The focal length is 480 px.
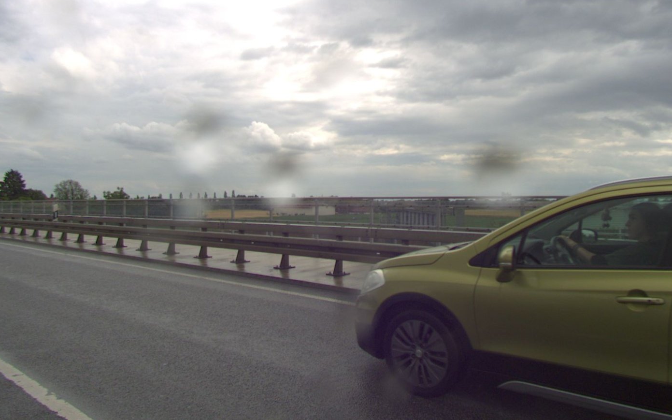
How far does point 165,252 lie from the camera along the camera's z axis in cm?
1224

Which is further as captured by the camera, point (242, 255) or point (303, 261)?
point (242, 255)

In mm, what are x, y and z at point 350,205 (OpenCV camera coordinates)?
(324, -121, 12185)

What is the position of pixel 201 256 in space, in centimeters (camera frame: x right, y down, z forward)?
(-305, 102, 1076)

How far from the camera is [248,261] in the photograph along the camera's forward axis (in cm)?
1007

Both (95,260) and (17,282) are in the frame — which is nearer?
(17,282)

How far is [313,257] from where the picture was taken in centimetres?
833

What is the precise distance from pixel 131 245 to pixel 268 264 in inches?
257

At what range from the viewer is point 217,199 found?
615 inches

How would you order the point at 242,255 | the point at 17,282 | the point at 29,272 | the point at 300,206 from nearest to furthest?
the point at 17,282 < the point at 29,272 < the point at 242,255 < the point at 300,206

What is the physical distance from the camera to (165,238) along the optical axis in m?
11.2

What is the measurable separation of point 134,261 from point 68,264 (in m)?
1.48

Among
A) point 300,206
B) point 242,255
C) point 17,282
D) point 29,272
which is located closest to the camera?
point 17,282

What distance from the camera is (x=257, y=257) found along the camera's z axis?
10.9 metres

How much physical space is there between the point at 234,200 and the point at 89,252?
4358mm

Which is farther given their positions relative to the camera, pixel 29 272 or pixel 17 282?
pixel 29 272

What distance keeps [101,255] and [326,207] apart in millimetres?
5870

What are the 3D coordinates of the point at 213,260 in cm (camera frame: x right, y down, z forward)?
(-268, 106, 1041)

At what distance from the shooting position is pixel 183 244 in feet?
35.3

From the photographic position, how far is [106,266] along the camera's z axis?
34.8 ft

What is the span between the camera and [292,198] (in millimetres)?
13423

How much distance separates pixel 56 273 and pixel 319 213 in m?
6.37

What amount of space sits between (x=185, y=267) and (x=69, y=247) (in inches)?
251
